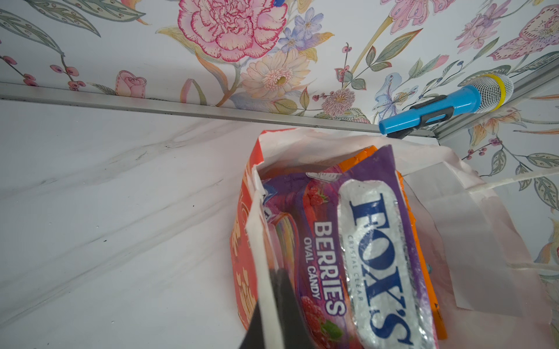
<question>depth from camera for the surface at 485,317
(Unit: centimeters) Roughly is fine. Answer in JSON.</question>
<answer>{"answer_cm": 17}</answer>
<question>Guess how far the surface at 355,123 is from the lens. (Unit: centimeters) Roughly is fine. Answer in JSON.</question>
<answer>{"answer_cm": 59}</answer>
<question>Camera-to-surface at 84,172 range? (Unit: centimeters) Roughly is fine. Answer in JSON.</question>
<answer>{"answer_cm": 29}</answer>
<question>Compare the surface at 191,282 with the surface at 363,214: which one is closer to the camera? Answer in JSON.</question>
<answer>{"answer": "surface at 363,214"}</answer>
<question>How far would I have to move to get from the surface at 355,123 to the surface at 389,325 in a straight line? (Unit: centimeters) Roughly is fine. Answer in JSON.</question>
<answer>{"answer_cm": 55}</answer>
